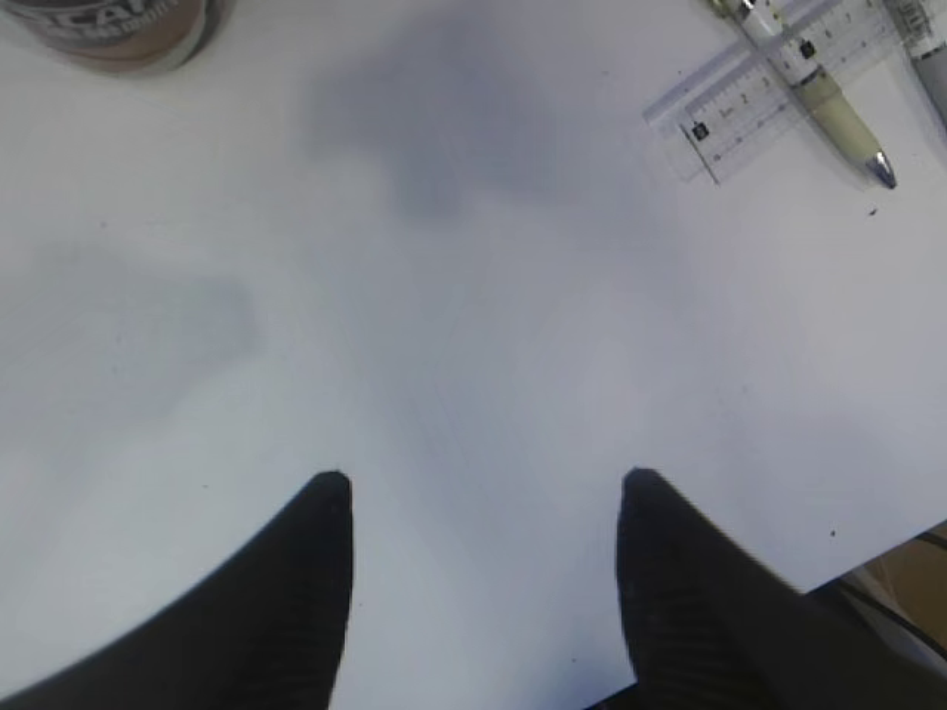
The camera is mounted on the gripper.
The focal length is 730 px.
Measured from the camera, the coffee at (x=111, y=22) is 18.0cm away.
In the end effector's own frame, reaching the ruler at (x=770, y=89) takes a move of 10.5cm right, 5.9cm up and 18.1cm forward.
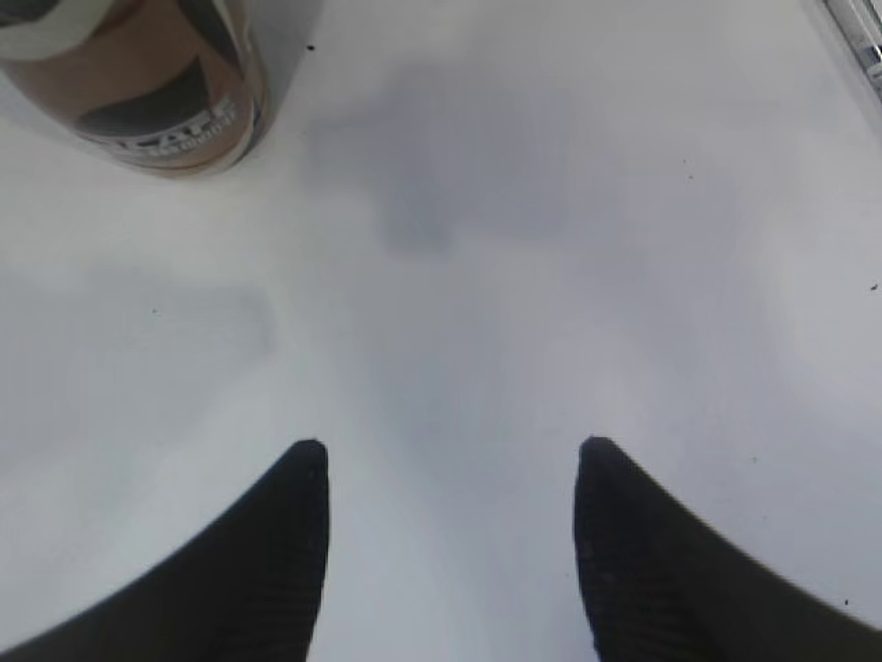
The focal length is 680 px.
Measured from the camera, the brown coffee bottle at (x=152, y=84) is 14.7cm away.
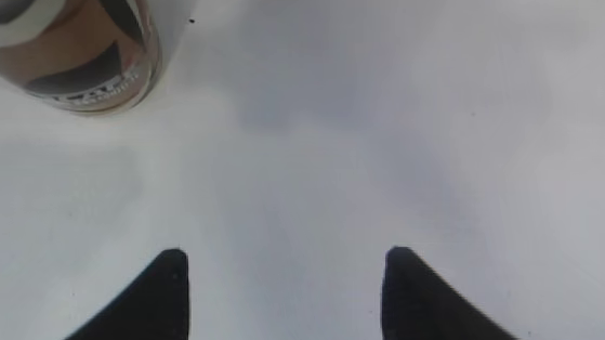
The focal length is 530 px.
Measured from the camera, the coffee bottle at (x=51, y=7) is 13.2cm away.
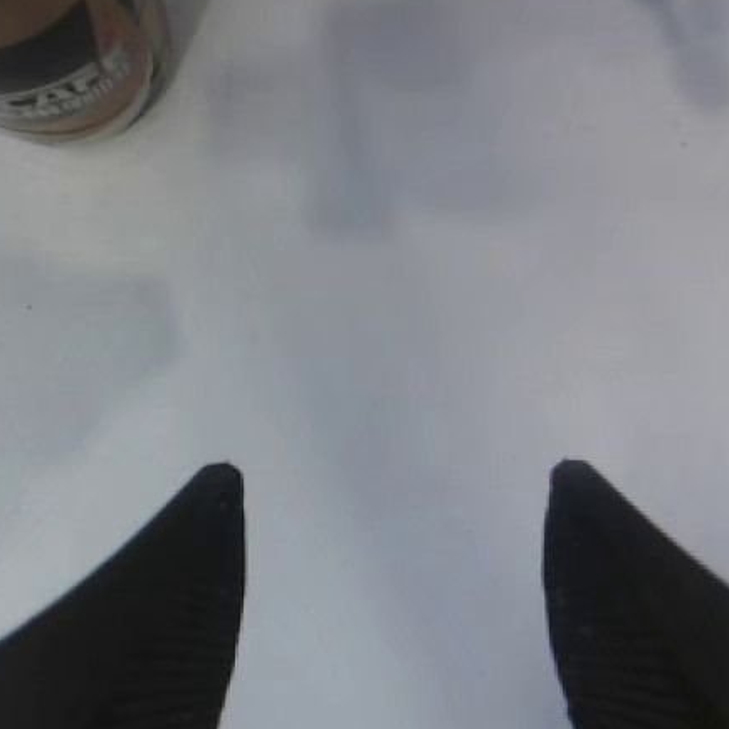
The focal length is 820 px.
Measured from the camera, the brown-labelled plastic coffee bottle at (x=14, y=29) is 14.4cm away.
